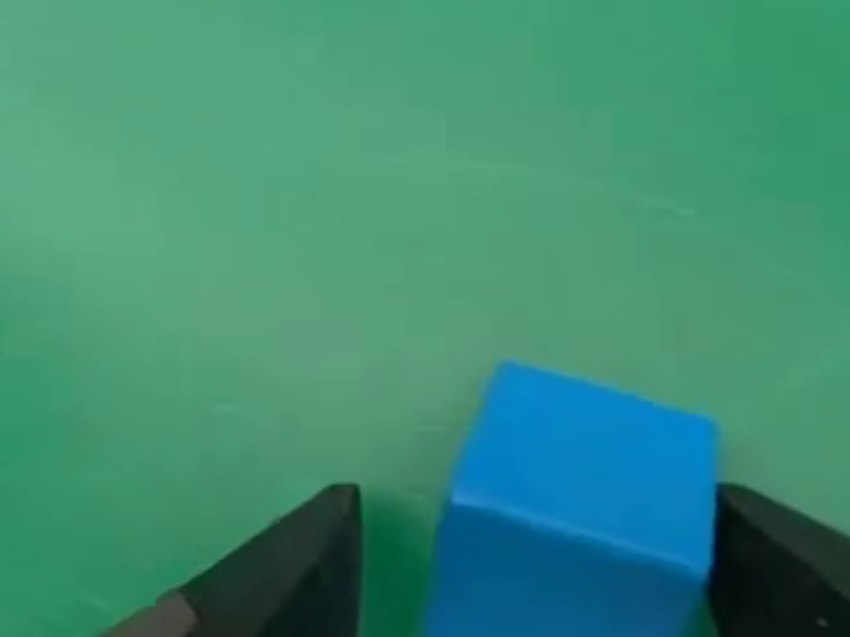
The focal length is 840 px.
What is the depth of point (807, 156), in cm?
11.0
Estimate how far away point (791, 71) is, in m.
0.112
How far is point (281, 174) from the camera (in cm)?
11.9
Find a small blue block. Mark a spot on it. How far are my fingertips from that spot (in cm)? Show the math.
Where the fingertips would meet: at (528, 515), depth ≈ 10.9 cm
Small blue block: at (581, 508), depth ≈ 9.1 cm
Forward = object depth - fingertip depth = 9.1 - 10.9 = -1.8 cm
Right of the fingertips ≈ 0.4 cm
Down from the fingertips ≈ -0.4 cm
Distance = sqrt(forward^2 + right^2 + down^2) = sqrt((-1.8)^2 + 0.4^2 + (-0.4)^2) = 1.9 cm
